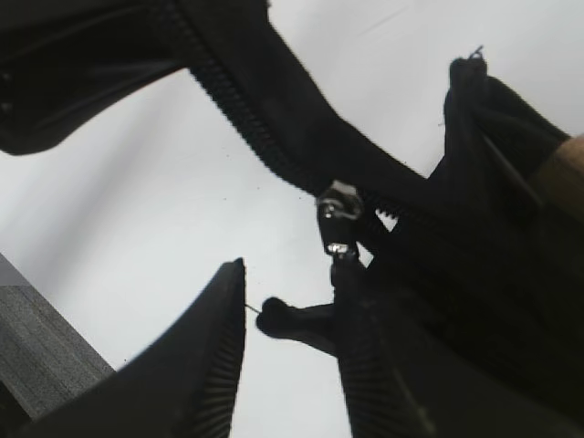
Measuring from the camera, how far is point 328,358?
0.306m

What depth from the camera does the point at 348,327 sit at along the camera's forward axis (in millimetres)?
99

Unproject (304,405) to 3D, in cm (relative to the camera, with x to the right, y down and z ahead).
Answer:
(0.7, 13.8, 30.6)

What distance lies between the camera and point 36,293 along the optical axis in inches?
16.39

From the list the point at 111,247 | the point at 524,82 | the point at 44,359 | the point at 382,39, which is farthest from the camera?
the point at 44,359

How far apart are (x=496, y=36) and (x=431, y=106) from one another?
60 mm

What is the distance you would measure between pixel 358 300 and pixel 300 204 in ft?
0.780

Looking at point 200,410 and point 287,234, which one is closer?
point 200,410

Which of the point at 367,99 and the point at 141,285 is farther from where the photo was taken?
the point at 141,285

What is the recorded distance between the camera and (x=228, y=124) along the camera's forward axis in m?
0.366

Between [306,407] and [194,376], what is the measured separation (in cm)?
26.2

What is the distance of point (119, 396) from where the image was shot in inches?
2.52

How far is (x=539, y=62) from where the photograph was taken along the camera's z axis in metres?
0.287

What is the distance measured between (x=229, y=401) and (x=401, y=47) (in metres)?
0.288

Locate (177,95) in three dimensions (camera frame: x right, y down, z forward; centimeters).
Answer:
(-10.1, -9.3, 39.1)

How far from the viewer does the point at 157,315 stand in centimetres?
36.3

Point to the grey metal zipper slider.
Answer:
(338, 212)

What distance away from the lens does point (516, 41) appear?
0.966 ft
